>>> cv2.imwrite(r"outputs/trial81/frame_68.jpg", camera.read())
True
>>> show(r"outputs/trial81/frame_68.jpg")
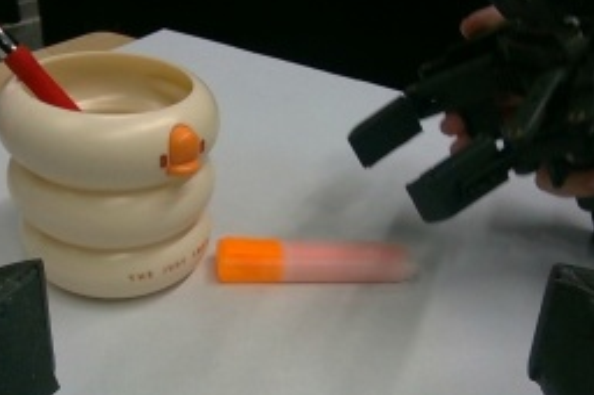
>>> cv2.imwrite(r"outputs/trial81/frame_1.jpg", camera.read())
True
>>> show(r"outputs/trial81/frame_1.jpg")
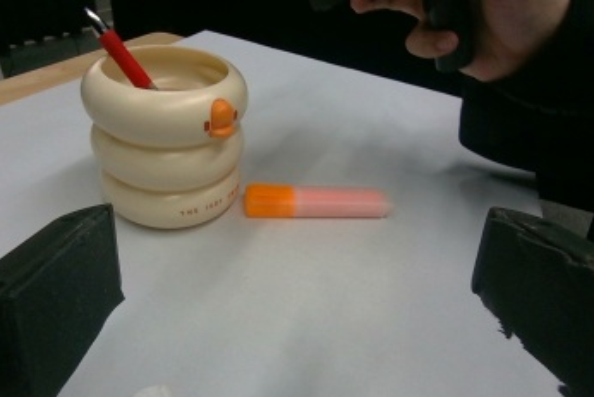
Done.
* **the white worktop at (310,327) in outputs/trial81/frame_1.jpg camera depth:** 21.5 centimeters
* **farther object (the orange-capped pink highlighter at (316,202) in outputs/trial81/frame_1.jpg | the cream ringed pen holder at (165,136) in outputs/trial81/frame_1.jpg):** the orange-capped pink highlighter
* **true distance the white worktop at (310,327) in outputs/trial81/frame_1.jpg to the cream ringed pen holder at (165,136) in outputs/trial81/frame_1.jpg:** 13.6 centimeters
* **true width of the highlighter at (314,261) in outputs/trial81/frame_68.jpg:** 2.3 centimeters
